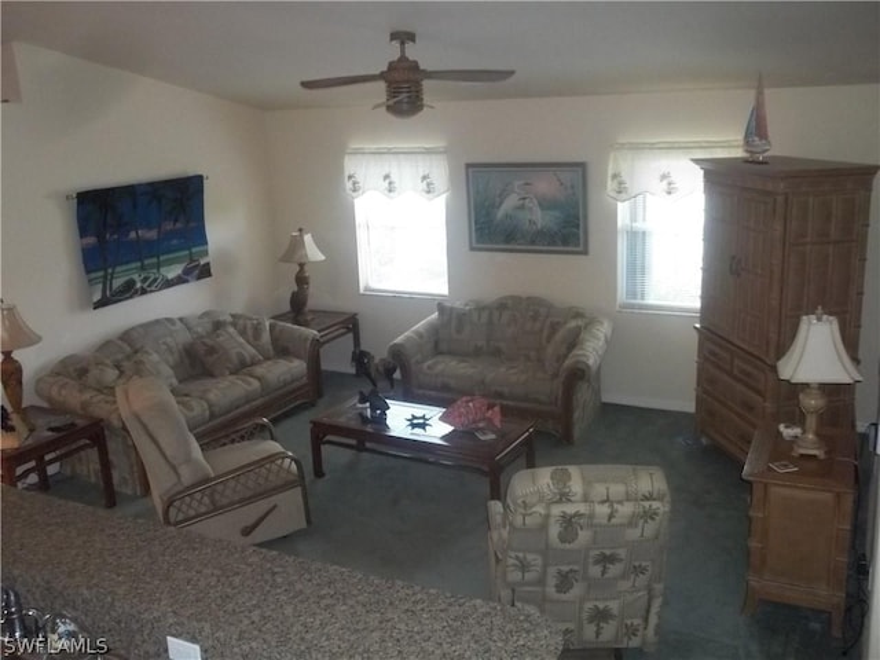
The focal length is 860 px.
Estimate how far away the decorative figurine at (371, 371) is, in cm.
597.7
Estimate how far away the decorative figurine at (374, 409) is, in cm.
561.3
